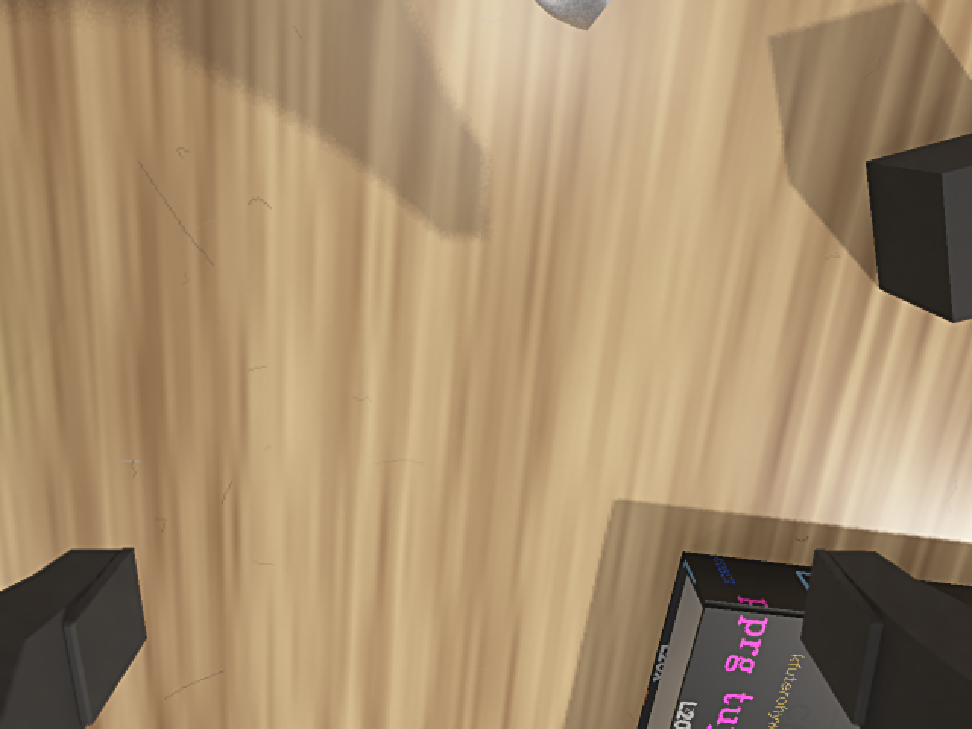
Your fingertips get to the surface at (143, 272) if you move the hand 6.5 centimeters to the left, 3.4 centimeters up and 5.7 centimeters forward.
Counting only the direction the gripper points, the surface at (5, 271) is ahead of the jaw tips by 5.7 centimeters.
In the gripper's camera frame, the direction toward the surface at (717, 635) is down.
